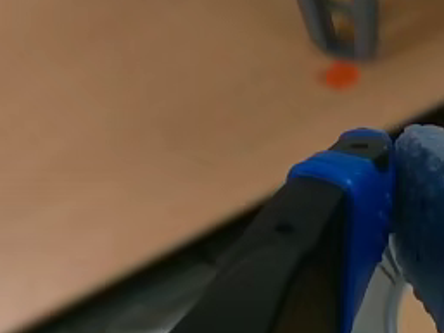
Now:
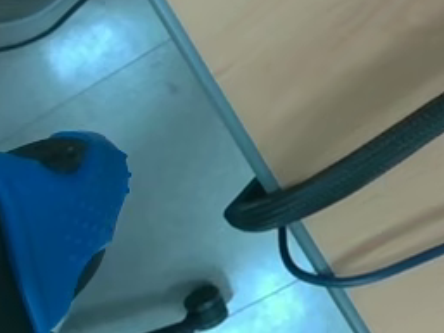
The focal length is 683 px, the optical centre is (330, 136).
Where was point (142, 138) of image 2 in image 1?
out of view
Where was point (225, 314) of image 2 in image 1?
out of view
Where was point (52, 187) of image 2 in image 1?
on the gripper
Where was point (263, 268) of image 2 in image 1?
out of view
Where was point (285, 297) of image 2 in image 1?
out of view
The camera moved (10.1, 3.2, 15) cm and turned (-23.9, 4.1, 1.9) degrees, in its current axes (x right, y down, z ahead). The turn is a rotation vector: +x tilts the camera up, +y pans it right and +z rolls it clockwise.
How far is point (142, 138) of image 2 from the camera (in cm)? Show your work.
Match in image 1: out of view, so can't triangulate
Estimated depth: about 114.0 cm
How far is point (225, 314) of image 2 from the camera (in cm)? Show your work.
Match in image 1: out of view, so can't triangulate
Estimated depth: about 117.0 cm
